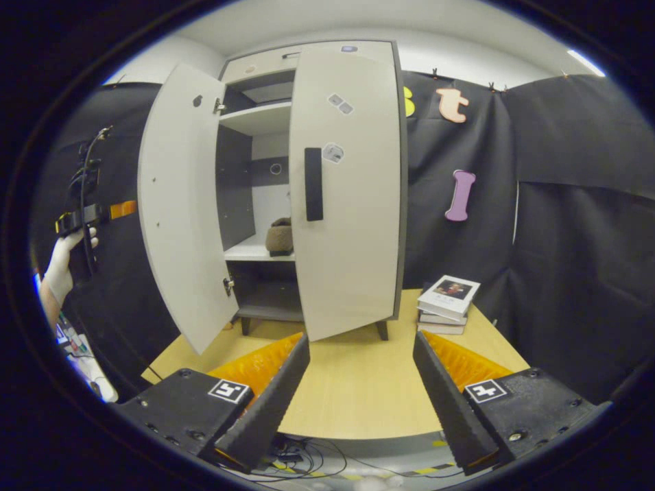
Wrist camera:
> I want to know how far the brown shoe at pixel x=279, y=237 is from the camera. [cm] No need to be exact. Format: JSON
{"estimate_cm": 53}
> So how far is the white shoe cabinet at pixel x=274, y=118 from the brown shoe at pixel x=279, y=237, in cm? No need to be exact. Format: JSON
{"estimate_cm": 41}
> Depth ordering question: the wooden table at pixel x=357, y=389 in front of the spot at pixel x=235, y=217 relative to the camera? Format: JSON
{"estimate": true}
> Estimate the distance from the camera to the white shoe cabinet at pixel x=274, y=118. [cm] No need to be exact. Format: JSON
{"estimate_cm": 54}
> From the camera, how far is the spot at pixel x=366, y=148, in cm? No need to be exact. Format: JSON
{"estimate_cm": 44}
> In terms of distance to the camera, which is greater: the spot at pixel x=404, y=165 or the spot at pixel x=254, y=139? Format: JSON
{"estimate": "spot at pixel x=254, y=139"}
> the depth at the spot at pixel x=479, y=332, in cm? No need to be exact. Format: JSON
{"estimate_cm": 54}
